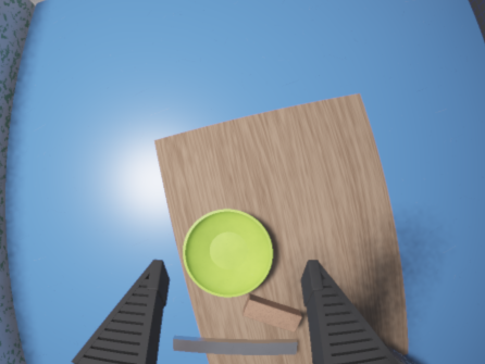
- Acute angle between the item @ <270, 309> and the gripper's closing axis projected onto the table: 20°
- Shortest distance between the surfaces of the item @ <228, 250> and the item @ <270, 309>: 1 cm
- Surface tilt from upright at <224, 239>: 89°
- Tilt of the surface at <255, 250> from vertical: 57°
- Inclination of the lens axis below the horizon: 85°
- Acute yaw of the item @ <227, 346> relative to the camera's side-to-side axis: 0°
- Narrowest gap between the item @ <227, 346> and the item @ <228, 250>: 8 cm
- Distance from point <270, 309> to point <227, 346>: 9 cm
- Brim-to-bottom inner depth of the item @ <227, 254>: 3 cm
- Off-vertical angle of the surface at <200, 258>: 55°
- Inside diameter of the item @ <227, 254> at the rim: 11 cm
